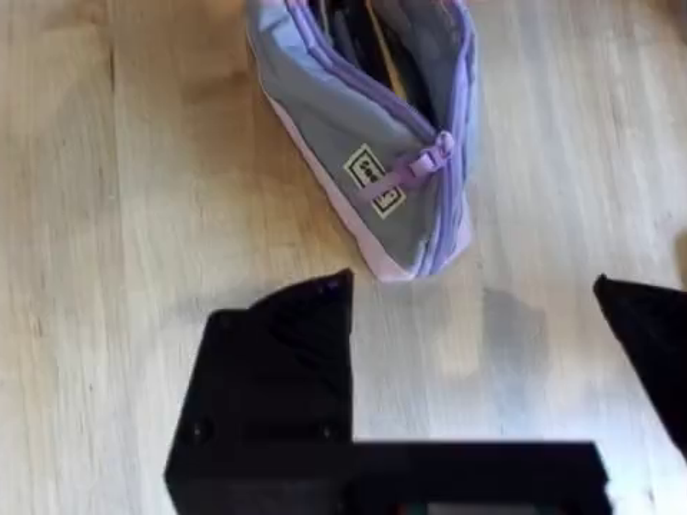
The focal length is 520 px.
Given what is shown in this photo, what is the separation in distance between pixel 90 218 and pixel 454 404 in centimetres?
26.7

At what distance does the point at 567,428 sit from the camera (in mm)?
336

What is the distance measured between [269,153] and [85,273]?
0.14m

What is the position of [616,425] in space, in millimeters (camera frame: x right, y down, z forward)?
(179, 110, 336)

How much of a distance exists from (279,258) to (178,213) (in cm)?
7.3

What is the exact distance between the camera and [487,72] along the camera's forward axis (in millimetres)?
367

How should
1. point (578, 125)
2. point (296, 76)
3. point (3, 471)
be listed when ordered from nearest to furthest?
point (296, 76)
point (3, 471)
point (578, 125)

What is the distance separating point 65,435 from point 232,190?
0.19 metres

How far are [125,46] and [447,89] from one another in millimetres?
232

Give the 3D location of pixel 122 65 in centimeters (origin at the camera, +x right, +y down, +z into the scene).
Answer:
(-15.1, -13.1, 36.1)

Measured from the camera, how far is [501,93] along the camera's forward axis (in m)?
0.36

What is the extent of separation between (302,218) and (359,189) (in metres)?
0.06

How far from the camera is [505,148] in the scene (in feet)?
1.18

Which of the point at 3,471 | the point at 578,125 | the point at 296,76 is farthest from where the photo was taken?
the point at 578,125

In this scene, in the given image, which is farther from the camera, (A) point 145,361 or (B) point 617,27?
(B) point 617,27

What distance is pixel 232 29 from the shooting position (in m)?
0.37

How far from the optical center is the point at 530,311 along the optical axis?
345 millimetres

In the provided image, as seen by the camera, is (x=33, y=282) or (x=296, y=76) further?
(x=33, y=282)

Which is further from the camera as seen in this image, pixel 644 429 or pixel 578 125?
pixel 578 125

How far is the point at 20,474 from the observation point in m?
0.33

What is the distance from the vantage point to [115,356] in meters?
0.34

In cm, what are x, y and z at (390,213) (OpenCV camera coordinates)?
(2.7, -2.5, 30.0)

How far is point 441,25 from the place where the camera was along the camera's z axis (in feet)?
0.88
